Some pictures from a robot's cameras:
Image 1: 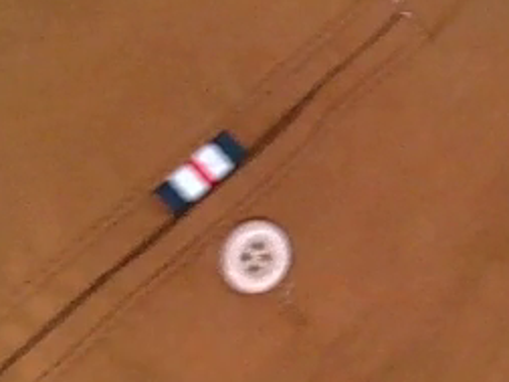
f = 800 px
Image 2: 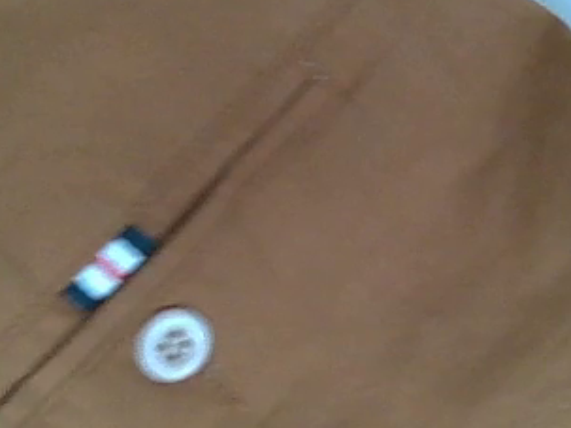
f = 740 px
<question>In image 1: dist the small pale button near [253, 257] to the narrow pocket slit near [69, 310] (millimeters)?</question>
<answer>Just about 37 millimeters.</answer>
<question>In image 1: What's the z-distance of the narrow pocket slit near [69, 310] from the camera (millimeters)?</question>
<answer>It's 149 millimeters away.</answer>
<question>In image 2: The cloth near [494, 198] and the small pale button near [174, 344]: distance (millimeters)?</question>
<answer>roughly 81 millimeters</answer>
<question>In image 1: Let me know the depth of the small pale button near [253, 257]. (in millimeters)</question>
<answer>Roughly 162 millimeters from the viewpoint.</answer>
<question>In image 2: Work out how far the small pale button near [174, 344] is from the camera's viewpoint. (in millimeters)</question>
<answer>150 millimeters or so.</answer>
